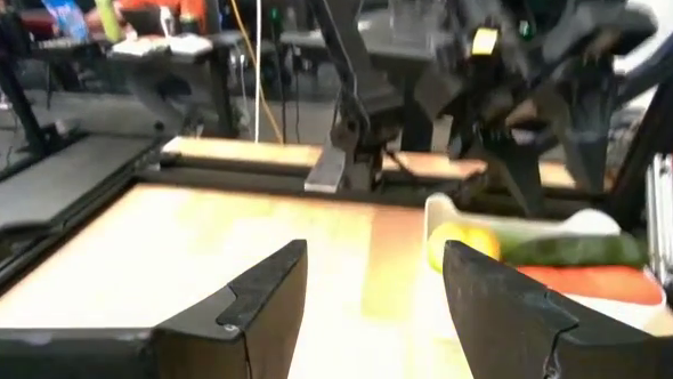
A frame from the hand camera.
[request] In this picture, how far from the camera is the green cucumber at 570,250?
A) 15.3 cm
B) 32.2 cm
[reply] B) 32.2 cm
[request] Give me the range from the camera to point 558,250.
A) 17.2 cm
B) 9.1 cm
C) 32.6 cm
[reply] C) 32.6 cm
[request] Estimate how far from the lens point 76,103 is.
A) 478.8 cm
B) 338.7 cm
[reply] B) 338.7 cm
